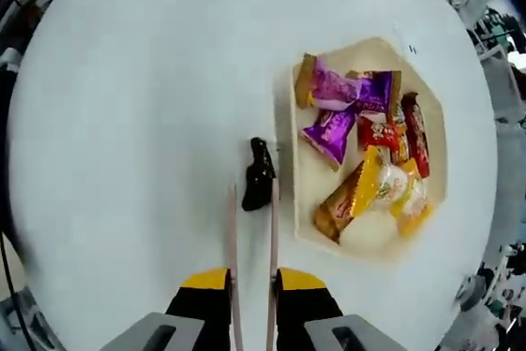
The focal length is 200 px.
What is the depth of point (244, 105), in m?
0.144
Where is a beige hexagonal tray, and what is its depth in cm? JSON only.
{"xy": [370, 236], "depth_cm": 14.9}
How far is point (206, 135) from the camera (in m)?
0.142
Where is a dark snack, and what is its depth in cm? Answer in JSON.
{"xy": [261, 174], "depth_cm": 13.8}
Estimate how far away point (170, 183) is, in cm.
14.0
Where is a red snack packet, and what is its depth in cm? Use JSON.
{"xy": [416, 132], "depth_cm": 14.9}
